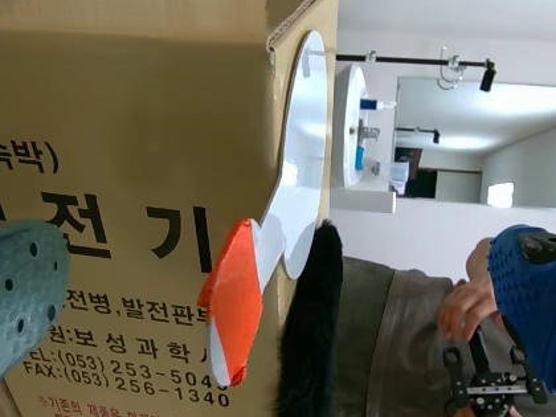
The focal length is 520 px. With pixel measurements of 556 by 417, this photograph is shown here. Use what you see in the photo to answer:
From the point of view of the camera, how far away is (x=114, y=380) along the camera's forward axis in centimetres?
17.2

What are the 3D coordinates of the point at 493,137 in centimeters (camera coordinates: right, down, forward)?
(108.8, -36.3, 254.3)

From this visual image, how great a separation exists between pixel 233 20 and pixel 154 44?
0.066ft

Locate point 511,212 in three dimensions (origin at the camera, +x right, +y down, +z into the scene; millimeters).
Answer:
(1117, 18, 2386)

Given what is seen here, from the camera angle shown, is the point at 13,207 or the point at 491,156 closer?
the point at 13,207

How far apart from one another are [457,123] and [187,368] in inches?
104.37

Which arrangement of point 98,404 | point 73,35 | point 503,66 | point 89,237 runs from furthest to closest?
point 503,66, point 98,404, point 89,237, point 73,35

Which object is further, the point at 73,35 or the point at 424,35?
the point at 424,35

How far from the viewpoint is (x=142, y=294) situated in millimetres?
149

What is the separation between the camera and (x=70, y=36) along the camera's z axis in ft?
0.377

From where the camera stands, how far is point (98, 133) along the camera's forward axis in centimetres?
12.4

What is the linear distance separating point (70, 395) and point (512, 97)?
2.586 metres

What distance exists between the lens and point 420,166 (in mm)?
2631

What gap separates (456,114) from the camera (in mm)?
2583

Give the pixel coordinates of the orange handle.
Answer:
(231,303)

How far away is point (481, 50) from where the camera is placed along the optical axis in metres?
2.354

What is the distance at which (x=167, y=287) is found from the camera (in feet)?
0.477

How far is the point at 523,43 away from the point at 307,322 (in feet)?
8.358
